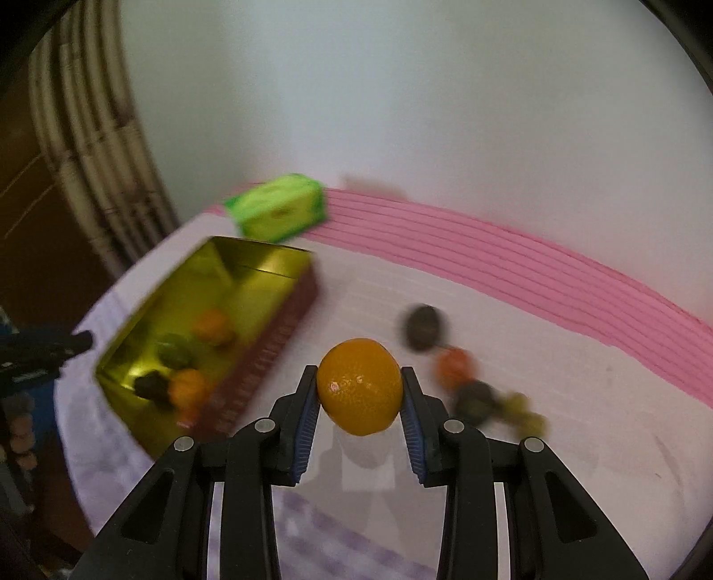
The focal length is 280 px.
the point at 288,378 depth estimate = 23 cm
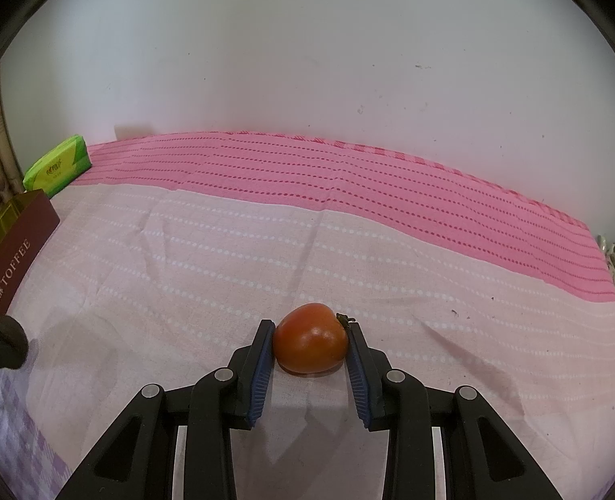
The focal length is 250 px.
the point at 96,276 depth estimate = 14 cm
